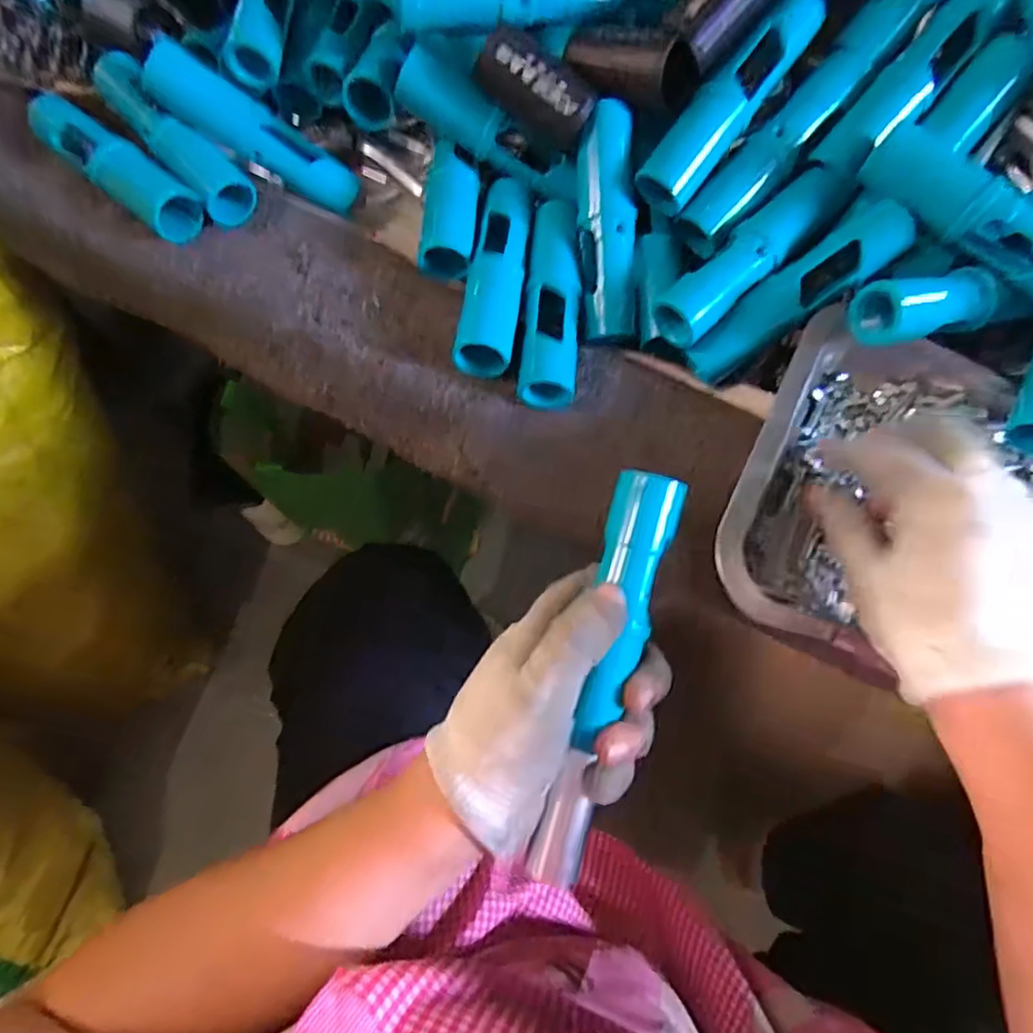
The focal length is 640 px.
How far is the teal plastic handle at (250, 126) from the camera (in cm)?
37.3
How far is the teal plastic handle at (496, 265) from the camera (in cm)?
35.8
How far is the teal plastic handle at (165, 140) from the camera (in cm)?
37.4
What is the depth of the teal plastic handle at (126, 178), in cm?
37.0
